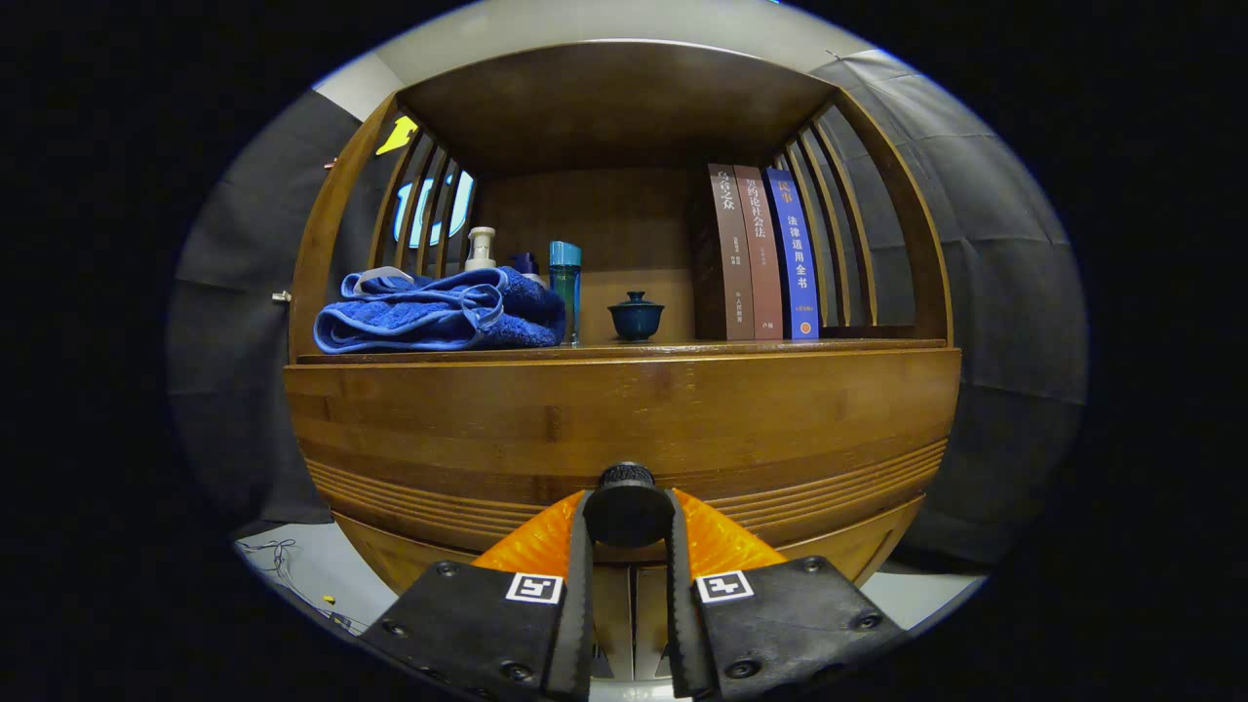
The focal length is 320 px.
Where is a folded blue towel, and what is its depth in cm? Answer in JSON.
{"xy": [439, 312], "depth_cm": 16.6}
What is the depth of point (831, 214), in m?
0.302
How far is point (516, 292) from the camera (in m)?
0.206
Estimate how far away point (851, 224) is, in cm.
26.7
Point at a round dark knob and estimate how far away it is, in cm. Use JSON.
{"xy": [627, 507], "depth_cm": 11.2}
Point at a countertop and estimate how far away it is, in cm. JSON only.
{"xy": [780, 345], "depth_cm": 15.0}
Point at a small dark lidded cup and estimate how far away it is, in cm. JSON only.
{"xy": [636, 316], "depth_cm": 39.2}
